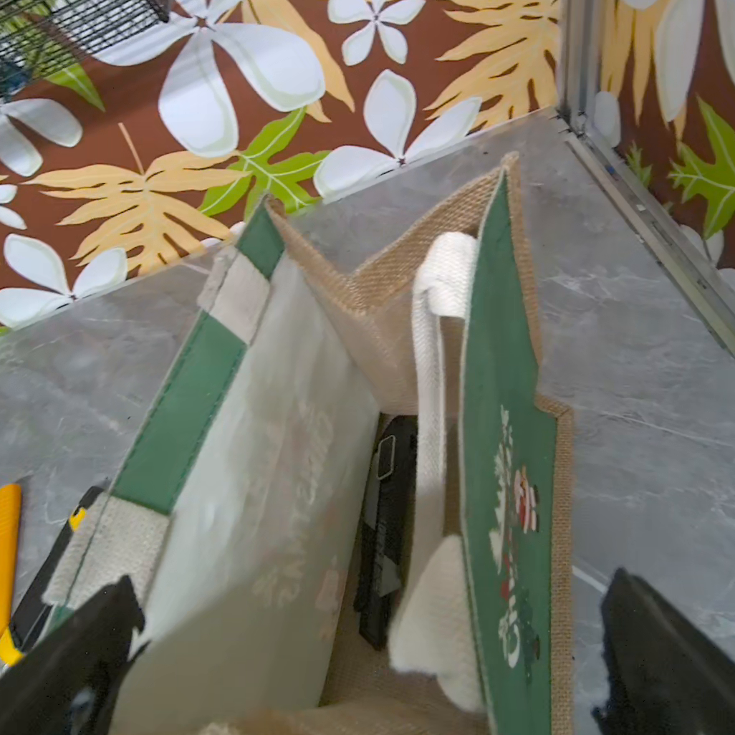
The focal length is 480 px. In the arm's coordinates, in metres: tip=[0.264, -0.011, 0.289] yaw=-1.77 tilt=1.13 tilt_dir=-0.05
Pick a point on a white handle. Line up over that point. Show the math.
White handle: pixel (433, 385)
Where the gripper would land: (405, 638)
Offset right in the picture ≈ 0.012 m
Offset up in the picture ≈ 0.073 m
Picture right, in the arm's axes = (cos(yaw), sin(yaw)) = (cos(-1.77), sin(-1.77)) = (-0.198, -0.980)
Picture up, in the arm's axes = (-sin(yaw), cos(yaw)) = (0.980, -0.198)
Move = offset right * picture right + offset up * picture up = 0.012 * (-0.198, -0.980) + 0.073 * (0.980, -0.198) = (0.069, -0.026) m
New position = tip + move = (0.264, -0.011) + (0.069, -0.026) = (0.333, -0.037) m
Length of the move = sqrt(0.069^2 + (-0.026)^2) = 0.074 m
Lined up to begin with (within 0.02 m)? 0.074 >= 0.02, so no
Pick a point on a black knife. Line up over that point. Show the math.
Black knife: pixel (387, 517)
Where the gripper would land: (405, 638)
Offset right in the picture ≈ -0.060 m
Offset up in the picture ≈ 0.100 m
Picture right, in the arm's axes = (cos(yaw), sin(yaw)) = (cos(-1.77), sin(-1.77)) = (-0.198, -0.980)
Picture up, in the arm's axes = (-sin(yaw), cos(yaw)) = (0.980, -0.198)
Move = offset right * picture right + offset up * picture up = -0.060 * (-0.198, -0.980) + 0.100 * (0.980, -0.198) = (0.110, 0.039) m
New position = tip + move = (0.264, -0.011) + (0.110, 0.039) = (0.374, 0.028) m
Length of the move = sqrt(0.110^2 + 0.039^2) = 0.117 m
Lined up to begin with (within 0.02 m)? 0.117 >= 0.02, so no
